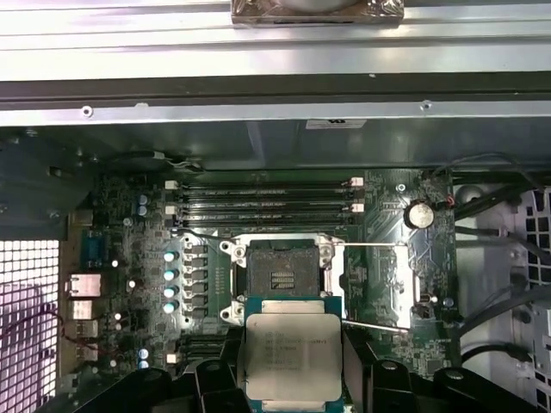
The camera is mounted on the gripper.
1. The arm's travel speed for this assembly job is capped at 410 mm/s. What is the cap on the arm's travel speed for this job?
The arm's travel speed is capped at 410 mm/s.
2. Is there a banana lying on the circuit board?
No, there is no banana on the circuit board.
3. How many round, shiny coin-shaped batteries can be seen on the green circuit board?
There is one coin-shaped battery on the board.
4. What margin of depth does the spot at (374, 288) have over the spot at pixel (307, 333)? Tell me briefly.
Depth difference is 124 mm.
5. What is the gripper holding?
A silver-topped CPU
